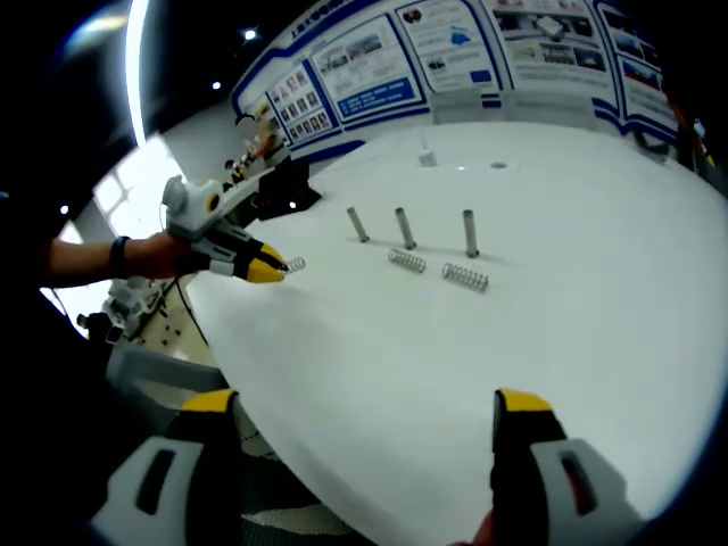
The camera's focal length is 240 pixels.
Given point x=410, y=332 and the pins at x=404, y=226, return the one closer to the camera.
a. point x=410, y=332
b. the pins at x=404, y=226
a
